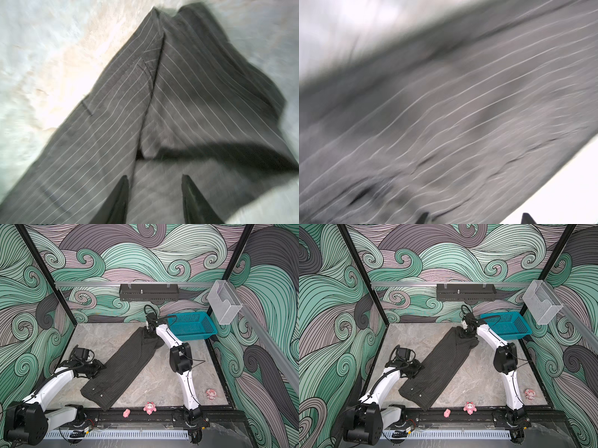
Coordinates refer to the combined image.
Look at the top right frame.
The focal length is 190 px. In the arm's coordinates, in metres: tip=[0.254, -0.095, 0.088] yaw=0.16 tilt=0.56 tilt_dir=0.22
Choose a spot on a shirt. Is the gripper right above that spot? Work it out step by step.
Shirt: pixel (472, 116)
Going straight down, the gripper lands at: (421, 139)
Offset right in the image ≈ 0.048 m
Offset up in the image ≈ 0.010 m
Image right, in the arm's axes = (cos(yaw), sin(yaw)) = (cos(0.16), sin(0.16)) = (0.987, 0.159)
Image up, in the arm's axes = (-sin(yaw), cos(yaw)) = (-0.159, 0.987)
Move = offset right × image right + offset up × image up = 0.048 × (0.987, 0.159) + 0.010 × (-0.159, 0.987) = (0.046, 0.018) m
Goal = tip + move = (0.254, -0.095) + (0.046, 0.018) = (0.300, -0.077) m
Length of the move = √(0.046² + 0.018²) = 0.049 m
Lined up (within 0.02 m)? 0.049 ≥ 0.02, so no
